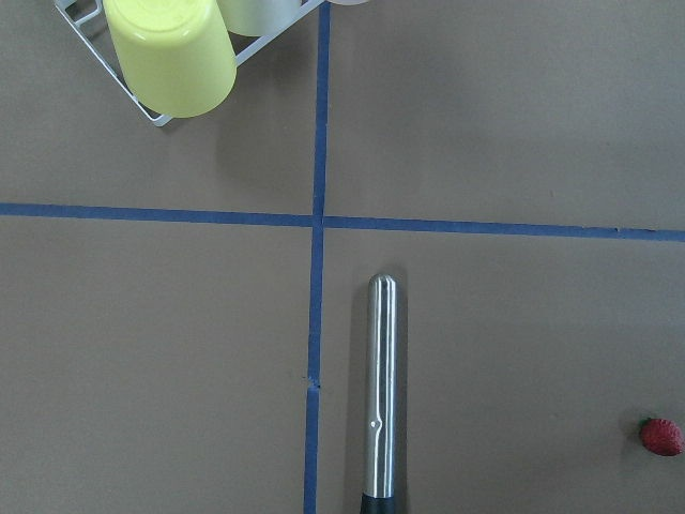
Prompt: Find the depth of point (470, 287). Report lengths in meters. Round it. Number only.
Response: 0.43

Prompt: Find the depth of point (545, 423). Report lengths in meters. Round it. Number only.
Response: 0.42

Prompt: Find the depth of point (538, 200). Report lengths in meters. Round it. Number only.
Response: 0.44

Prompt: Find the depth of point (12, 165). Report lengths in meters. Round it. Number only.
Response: 0.40

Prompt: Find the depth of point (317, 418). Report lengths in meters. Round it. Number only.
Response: 0.41

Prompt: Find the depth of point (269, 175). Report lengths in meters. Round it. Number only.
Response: 0.42

